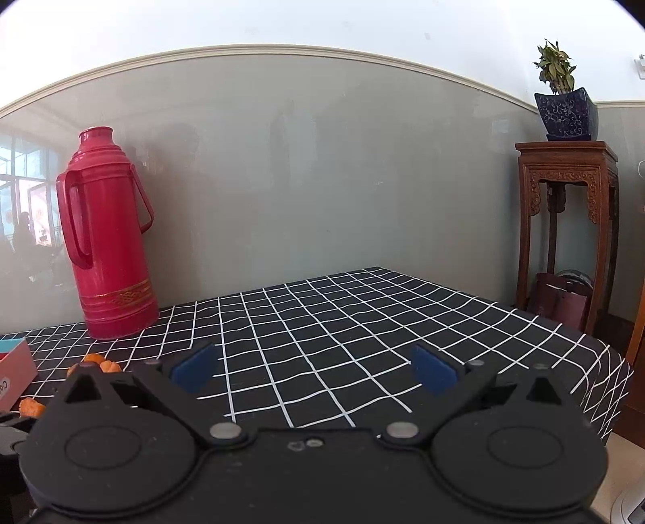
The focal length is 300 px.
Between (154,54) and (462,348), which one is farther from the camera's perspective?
(154,54)

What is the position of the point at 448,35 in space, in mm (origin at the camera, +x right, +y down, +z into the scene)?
(446, -797, 689)

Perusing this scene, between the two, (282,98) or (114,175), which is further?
(282,98)

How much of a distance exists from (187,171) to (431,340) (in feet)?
1.73

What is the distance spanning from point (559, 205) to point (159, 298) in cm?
127.9

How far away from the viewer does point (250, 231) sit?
605 mm

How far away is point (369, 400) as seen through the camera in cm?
24.6

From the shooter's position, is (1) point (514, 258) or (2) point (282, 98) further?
(1) point (514, 258)

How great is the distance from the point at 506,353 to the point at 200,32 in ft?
2.69

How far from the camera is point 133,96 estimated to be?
461mm

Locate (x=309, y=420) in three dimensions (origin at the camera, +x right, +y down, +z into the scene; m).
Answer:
(-0.005, 0.122, 0.229)

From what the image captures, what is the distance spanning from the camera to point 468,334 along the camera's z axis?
1.080 ft

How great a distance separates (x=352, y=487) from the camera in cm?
4.1

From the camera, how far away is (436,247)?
775 mm

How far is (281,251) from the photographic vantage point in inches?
24.97

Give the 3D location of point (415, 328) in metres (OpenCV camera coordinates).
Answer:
(0.130, 0.070, 0.371)

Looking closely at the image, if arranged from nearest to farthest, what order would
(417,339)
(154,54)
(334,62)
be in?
(417,339), (154,54), (334,62)

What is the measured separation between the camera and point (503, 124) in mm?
800

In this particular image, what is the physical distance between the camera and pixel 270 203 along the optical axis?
0.61 m

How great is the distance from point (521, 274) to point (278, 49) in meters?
0.92

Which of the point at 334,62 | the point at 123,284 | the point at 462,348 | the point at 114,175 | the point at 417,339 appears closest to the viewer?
the point at 462,348

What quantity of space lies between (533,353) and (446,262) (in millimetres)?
567

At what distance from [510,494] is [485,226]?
0.97 m
